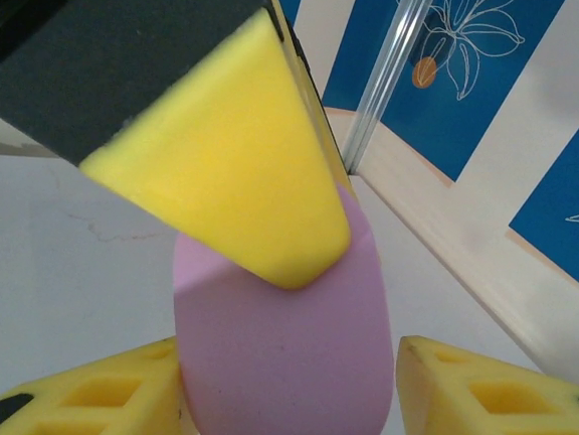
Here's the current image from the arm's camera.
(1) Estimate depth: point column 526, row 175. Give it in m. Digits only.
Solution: 0.59
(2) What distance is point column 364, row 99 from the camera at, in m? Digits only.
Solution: 0.86
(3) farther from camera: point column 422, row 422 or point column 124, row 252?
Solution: point column 124, row 252
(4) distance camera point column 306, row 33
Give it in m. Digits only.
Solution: 0.72
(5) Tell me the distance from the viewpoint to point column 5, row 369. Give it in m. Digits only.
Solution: 0.35
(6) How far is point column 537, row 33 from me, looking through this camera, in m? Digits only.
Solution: 0.57
